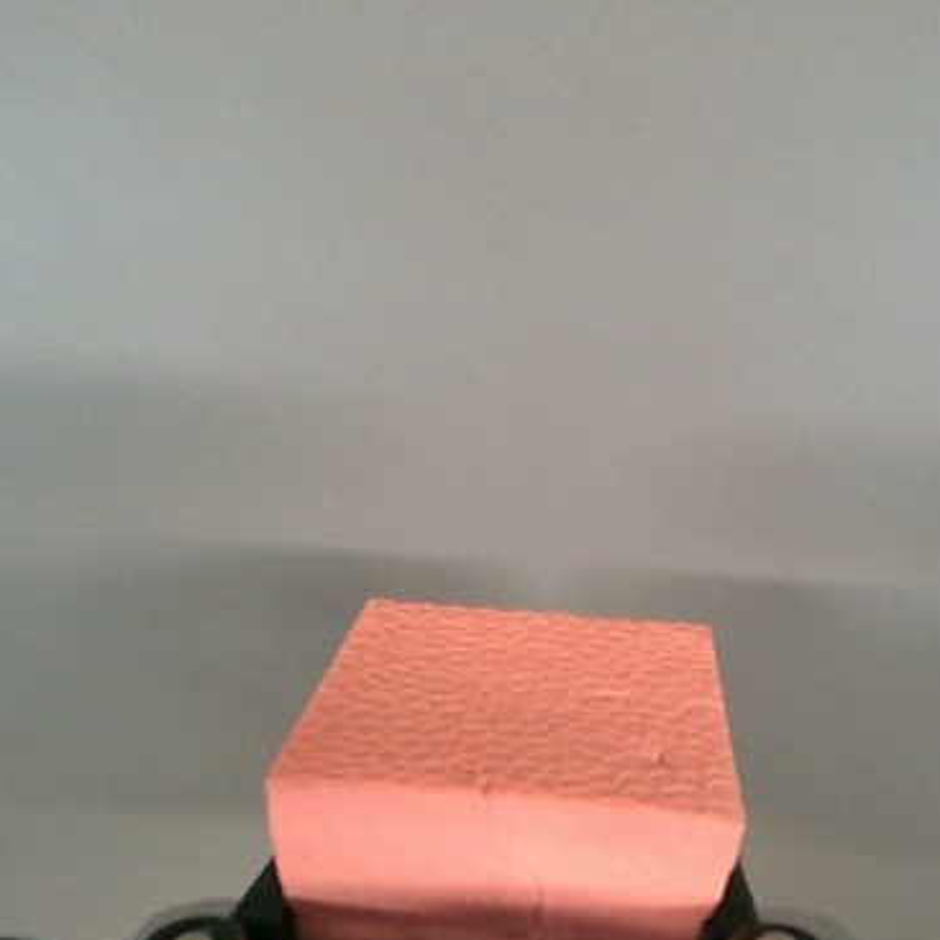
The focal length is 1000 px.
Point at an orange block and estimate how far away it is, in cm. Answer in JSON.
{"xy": [503, 787], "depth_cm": 12.0}
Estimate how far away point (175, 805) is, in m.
0.28
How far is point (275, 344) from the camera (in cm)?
26.2
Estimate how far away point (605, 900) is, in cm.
12.3
